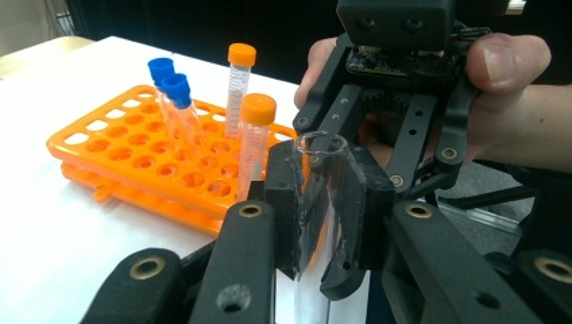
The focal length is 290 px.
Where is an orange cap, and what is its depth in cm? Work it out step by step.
Location: (259, 104)
Endpoints: (242, 109), (275, 109)
Size in the image = 275 - 242 = 33 px
Actual size ≈ 1.9 cm
Distance = focal length * actual size / size in the image = 290 * 1.9 / 33 = 16.7 cm
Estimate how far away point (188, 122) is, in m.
0.211
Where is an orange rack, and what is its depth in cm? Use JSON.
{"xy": [112, 149], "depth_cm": 23.9}
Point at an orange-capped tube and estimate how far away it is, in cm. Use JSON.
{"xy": [240, 50], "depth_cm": 22.3}
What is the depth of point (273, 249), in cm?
6.2
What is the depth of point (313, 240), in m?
0.088
